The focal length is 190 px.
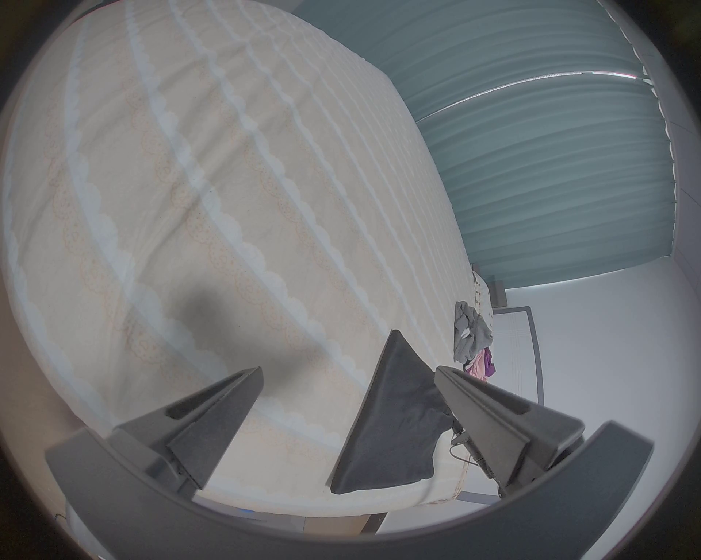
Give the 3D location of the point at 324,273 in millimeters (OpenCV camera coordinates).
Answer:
(-26, -7, 193)

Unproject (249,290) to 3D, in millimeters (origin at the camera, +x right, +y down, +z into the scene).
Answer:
(-75, 8, 132)

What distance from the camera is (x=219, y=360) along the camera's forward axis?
10.6cm

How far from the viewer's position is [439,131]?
1.061 meters

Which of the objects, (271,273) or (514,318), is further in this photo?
(514,318)

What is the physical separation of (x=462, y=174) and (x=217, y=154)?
1603 mm

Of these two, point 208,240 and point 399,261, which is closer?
point 208,240

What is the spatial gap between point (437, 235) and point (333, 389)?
580mm

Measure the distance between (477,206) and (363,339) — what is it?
1.611 meters

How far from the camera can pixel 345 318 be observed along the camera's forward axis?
0.674ft

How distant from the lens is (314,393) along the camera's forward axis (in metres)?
0.159

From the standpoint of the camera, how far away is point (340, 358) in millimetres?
191

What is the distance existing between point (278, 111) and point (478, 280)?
1.599 m

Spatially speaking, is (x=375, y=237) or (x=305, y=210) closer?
(x=305, y=210)

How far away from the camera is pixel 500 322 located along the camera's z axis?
4.370 feet

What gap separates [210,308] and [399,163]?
50.7cm

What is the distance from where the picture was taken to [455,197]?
1332 mm

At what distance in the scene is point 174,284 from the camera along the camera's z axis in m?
0.092

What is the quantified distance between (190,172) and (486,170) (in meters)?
1.662

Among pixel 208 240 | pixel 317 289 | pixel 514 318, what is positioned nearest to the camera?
pixel 208 240

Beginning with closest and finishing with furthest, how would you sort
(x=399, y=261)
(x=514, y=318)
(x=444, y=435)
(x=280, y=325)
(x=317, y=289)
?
(x=280, y=325) → (x=317, y=289) → (x=399, y=261) → (x=444, y=435) → (x=514, y=318)

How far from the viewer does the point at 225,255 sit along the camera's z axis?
122mm

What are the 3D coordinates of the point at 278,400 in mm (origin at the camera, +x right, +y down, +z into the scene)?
(-58, 97, 132)
